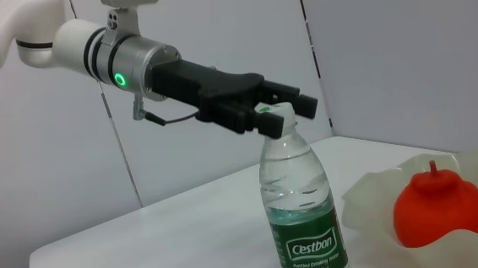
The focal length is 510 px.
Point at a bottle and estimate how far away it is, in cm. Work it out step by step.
Position in the image: (296, 191)
Opposite edges: (267, 215), (332, 197)
Size in the image = sqrt((332 - 267)**2 + (215 - 197)**2) = 67 px
Real size ~ 5.9 cm
Depth = focal length * real size / size in the image = 510 * 5.9 / 67 = 44.9 cm
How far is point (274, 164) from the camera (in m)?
0.440
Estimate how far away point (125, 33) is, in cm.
49.6
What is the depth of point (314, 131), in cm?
103.0
